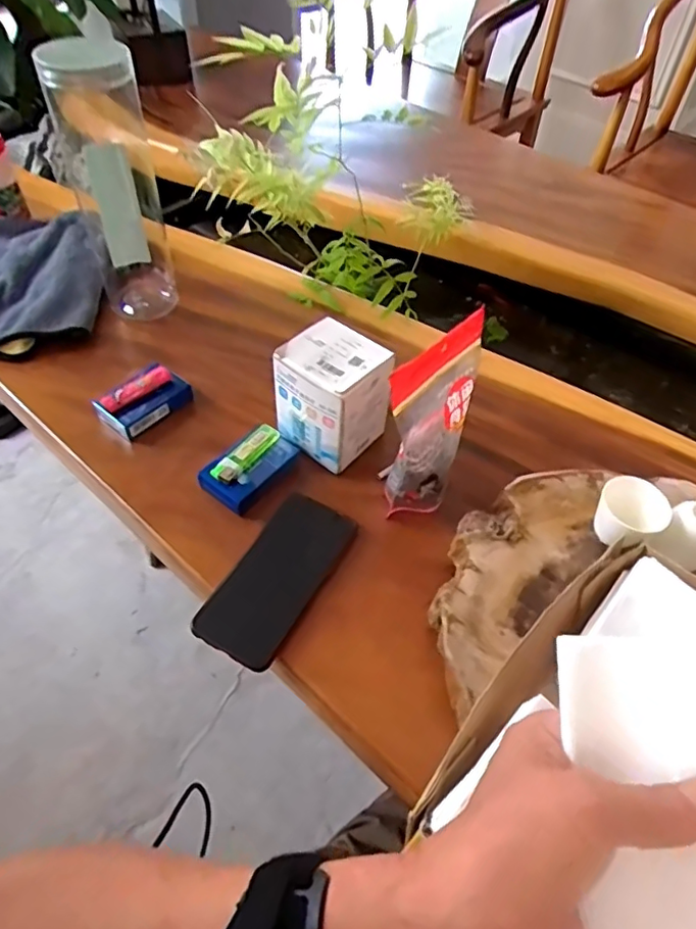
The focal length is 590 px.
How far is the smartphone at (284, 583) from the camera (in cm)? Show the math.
Edge pixels: (325, 505), (224, 653)
Physical size across the view ≈ 15.8 cm
Apparent size = √((325 - 224)² + (653 - 505)²) = 179 px
Depth = focal length · physical size / apparent size = 590 · 15.8 / 179 = 52.1 cm
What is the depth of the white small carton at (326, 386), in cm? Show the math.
Edge pixels: (333, 319), (333, 473)
Physical size across the view ≈ 15.7 cm
Apparent size = 473 - 319 = 154 px
Depth = focal length · physical size / apparent size = 590 · 15.7 / 154 = 60.1 cm
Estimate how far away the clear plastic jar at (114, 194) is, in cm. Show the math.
Edge pixels: (75, 36), (154, 320)
Physical size across the view ≈ 34.3 cm
Apparent size = √((154 - 75)² + (320 - 36)²) = 295 px
Depth = focal length · physical size / apparent size = 590 · 34.3 / 295 = 68.6 cm
